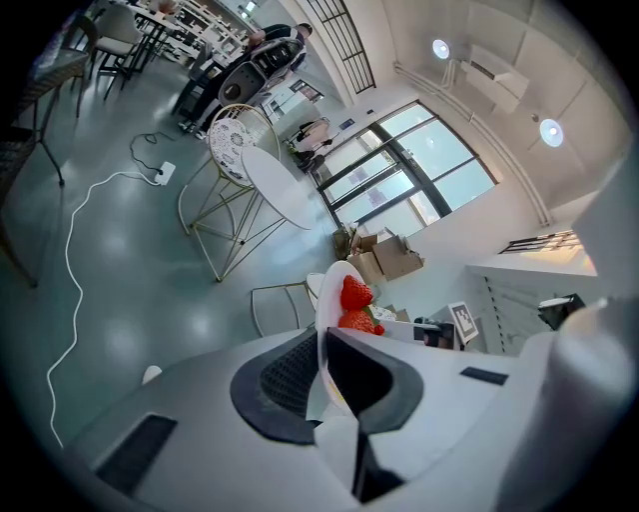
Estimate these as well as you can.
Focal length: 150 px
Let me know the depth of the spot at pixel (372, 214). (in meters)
3.564
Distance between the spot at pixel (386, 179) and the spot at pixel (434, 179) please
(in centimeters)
117.5
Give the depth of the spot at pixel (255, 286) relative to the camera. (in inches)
40.5
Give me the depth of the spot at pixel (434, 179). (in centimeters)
287.1
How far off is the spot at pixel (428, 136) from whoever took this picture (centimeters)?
285.7
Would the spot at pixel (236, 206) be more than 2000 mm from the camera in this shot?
no
